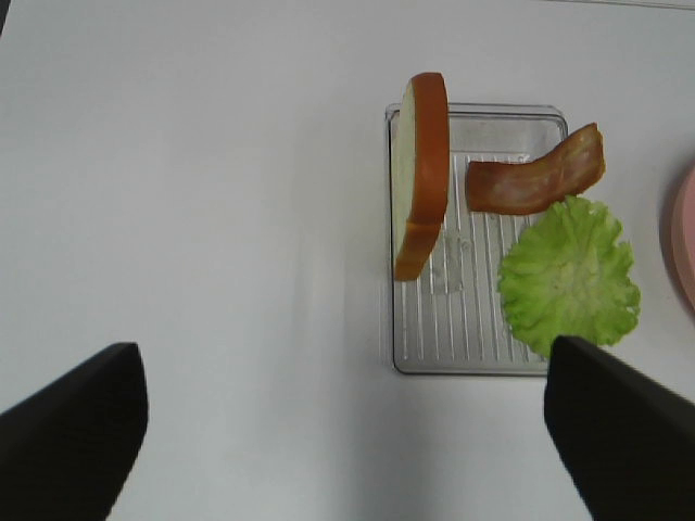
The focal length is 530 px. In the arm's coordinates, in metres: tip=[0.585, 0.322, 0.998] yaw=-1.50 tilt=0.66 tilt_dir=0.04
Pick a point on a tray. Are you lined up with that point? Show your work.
Tray: at (447, 319)
Spot straight below the gripper: (325, 391)
Gap right in the picture ≈ 0.090 m
Gap up in the picture ≈ 0.053 m
Picture right, in the arm's axes = (cos(yaw), sin(yaw)) = (cos(-1.50), sin(-1.50)) = (0.071, -0.997)
Picture up, in the arm's axes = (-sin(yaw), cos(yaw)) = (0.997, 0.071)
Move = gap right × picture right + gap up × picture up = 0.090 × (0.071, -0.997) + 0.053 × (0.997, 0.071) = (0.059, -0.086) m
Goal = tip + move = (0.585, 0.322) + (0.059, -0.086) = (0.644, 0.236) m
Distance to move = √(0.059² + (-0.086)²) = 0.104 m
Lined up (within 0.02 m)? 0.104 ≥ 0.02, so no
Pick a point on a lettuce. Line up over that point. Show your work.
Lettuce: at (566, 284)
Spot straight below the gripper: (325, 391)
Gap right in the picture ≈ 0.166 m
Gap up in the picture ≈ 0.074 m
Picture right, in the arm's axes = (cos(yaw), sin(yaw)) = (cos(-1.50), sin(-1.50)) = (0.071, -0.997)
Picture up, in the arm's axes = (-sin(yaw), cos(yaw)) = (0.997, 0.071)
Move = gap right × picture right + gap up × picture up = 0.166 × (0.071, -0.997) + 0.074 × (0.997, 0.071) = (0.086, -0.160) m
Goal = tip + move = (0.585, 0.322) + (0.086, -0.160) = (0.671, 0.162) m
Distance to move = √(0.086² + (-0.160)²) = 0.182 m
Already lined up (within 0.02 m)? 0.182 ≥ 0.02, so no
